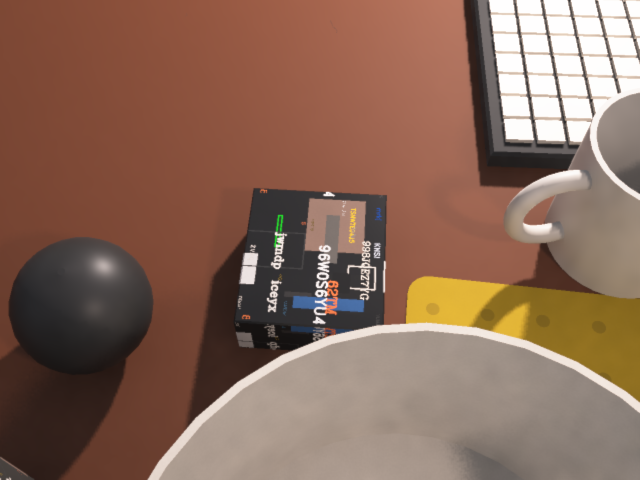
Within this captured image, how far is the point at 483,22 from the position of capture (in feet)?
1.551

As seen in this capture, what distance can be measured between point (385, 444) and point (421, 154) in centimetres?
18.4

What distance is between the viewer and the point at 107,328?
0.311 metres

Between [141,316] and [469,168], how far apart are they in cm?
21.7

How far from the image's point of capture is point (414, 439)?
1.081 ft

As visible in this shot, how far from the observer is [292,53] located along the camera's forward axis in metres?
0.477

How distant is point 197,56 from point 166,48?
0.94 inches

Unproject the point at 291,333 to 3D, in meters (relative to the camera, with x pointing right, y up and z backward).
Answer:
(-0.014, -0.046, -0.340)

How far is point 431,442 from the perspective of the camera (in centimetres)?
32.9

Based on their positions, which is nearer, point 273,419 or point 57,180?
point 273,419

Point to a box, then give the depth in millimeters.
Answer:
(310, 267), 349 millimeters

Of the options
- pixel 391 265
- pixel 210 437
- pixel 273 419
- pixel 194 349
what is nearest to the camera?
pixel 210 437

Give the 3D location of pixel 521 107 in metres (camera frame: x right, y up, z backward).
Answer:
(0.125, 0.082, -0.427)

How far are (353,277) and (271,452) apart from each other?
9.6cm

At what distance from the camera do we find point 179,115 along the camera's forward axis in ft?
1.466

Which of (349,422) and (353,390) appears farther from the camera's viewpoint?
(349,422)

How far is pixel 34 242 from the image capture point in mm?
395

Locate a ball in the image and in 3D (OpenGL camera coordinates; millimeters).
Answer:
(80, 305), at (-106, -29, -304)

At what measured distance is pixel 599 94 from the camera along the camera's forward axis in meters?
0.433
